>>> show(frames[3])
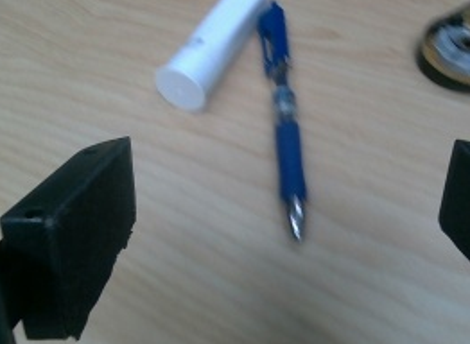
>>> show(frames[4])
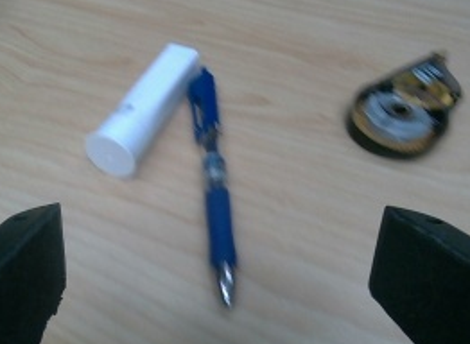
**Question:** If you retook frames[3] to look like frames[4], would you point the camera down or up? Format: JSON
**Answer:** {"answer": "up"}

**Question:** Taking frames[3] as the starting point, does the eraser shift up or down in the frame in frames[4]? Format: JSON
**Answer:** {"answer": "down"}

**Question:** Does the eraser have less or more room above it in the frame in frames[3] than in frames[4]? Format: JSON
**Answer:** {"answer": "less"}

